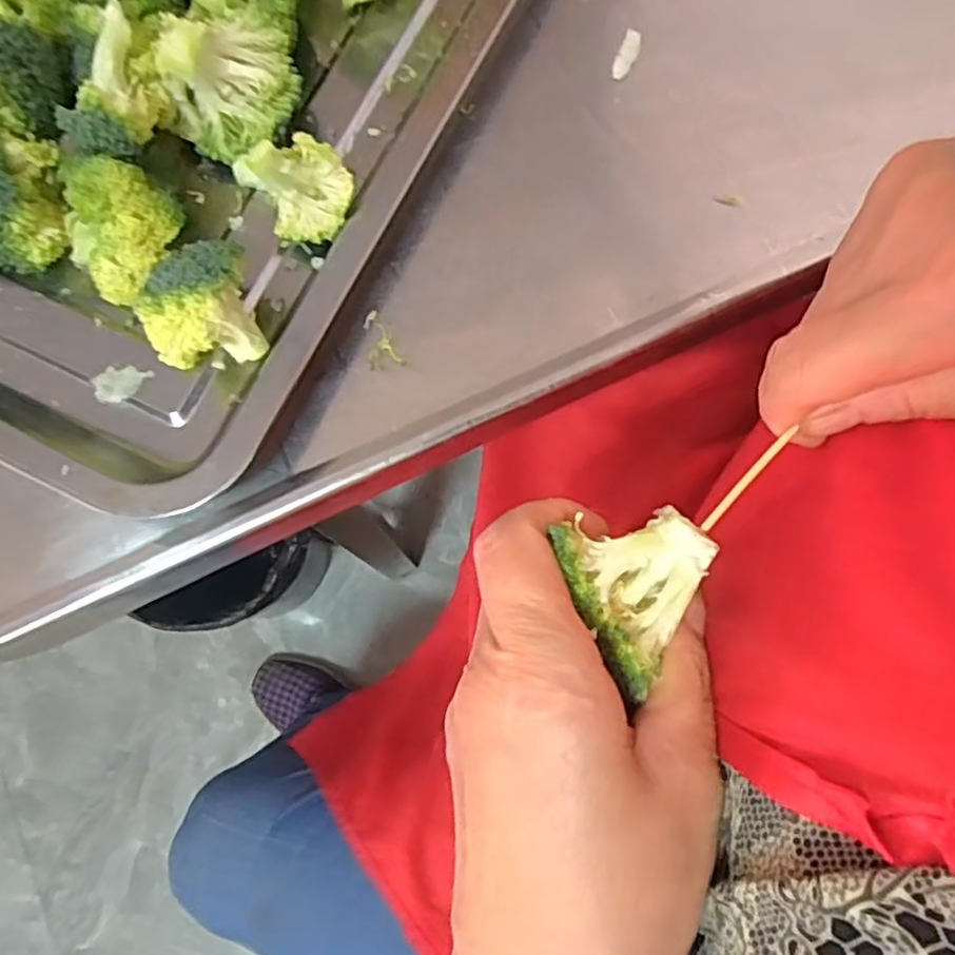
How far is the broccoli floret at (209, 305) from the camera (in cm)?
23.8
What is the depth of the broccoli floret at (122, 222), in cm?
24.6
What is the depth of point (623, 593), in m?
0.183
